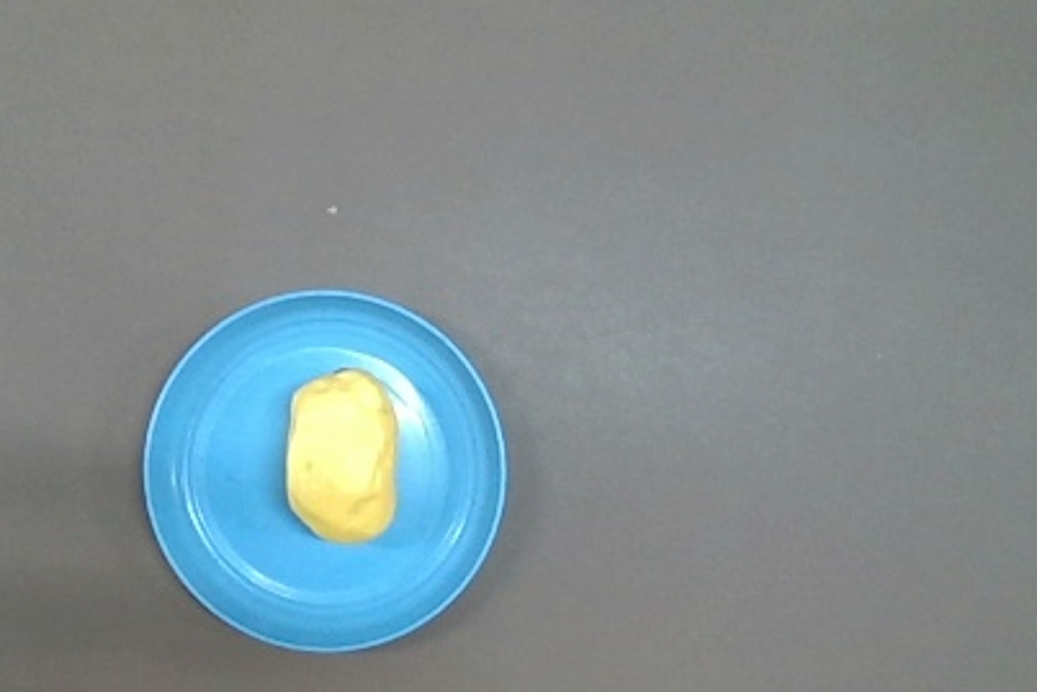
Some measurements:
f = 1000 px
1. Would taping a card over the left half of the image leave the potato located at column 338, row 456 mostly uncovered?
No.
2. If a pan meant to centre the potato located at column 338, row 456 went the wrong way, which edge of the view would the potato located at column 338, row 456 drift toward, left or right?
Left.
